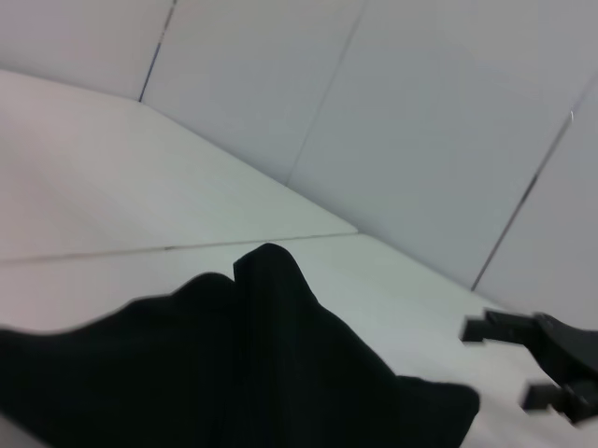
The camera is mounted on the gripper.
Compare pixel (x=383, y=45) with pixel (x=181, y=87): which one is closer to the camera?
Pixel (x=383, y=45).
What's the spatial distance between pixel (x=550, y=310) and pixel (x=261, y=81)?
About 23.6 inches.
Tell me: pixel (x=416, y=337) or pixel (x=266, y=154), which is nearer the camera?
Pixel (x=416, y=337).
Estimate how far from the lens pixel (x=550, y=310) is.
About 31.7 inches.
camera to pixel (x=261, y=81) distance pls
About 40.0 inches.
